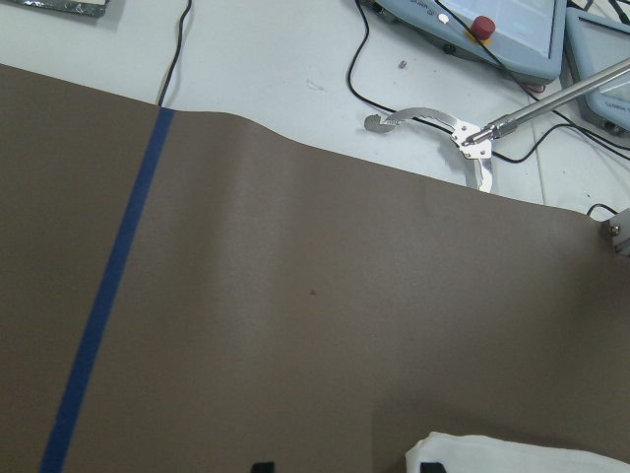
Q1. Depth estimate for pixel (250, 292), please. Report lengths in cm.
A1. Seen from the camera, pixel (250, 292) lies at a depth of 28.4 centimetres.

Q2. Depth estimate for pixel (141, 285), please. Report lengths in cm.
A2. Pixel (141, 285) has a depth from the camera of 26.8 centimetres.

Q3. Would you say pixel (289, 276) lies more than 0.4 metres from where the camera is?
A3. no

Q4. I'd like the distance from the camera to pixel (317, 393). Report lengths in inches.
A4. The range from the camera to pixel (317, 393) is 10.5 inches.

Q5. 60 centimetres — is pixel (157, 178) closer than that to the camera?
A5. yes

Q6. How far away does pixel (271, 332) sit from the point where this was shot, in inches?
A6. The camera is separated from pixel (271, 332) by 10.9 inches.

